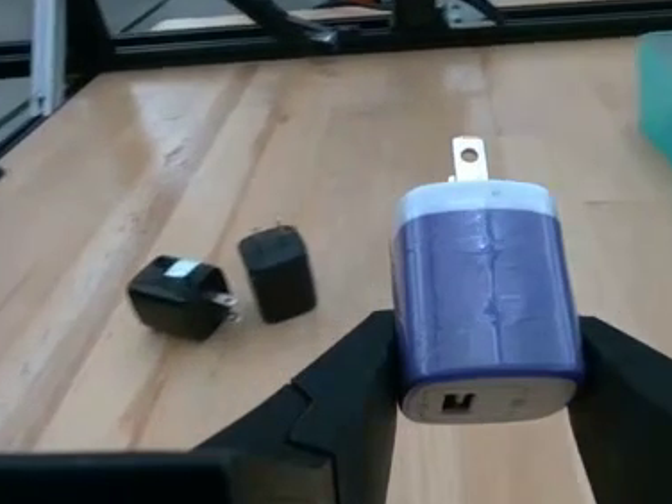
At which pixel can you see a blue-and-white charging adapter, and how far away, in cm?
[487, 295], 8.7 cm

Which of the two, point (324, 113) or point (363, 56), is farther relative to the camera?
point (363, 56)

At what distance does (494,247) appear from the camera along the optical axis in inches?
3.59

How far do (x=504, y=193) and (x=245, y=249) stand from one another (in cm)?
22.5

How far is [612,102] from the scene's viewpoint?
18.06 inches

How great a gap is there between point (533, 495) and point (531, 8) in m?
0.57

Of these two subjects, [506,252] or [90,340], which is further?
[90,340]

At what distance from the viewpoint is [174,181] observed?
45.7 cm

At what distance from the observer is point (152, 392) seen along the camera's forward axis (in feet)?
0.96

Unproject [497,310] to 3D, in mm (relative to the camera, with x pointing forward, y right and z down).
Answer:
(86, 25, 9)

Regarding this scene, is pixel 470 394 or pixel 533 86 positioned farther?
pixel 533 86

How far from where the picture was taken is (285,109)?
1.747ft

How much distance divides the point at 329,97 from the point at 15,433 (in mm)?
367

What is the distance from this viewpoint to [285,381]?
0.28 metres

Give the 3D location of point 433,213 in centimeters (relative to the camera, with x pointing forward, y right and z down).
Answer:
(9.5, 1.6, -0.6)

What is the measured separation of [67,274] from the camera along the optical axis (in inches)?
15.07

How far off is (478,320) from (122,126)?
527 mm

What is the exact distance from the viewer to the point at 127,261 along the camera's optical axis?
0.38 metres
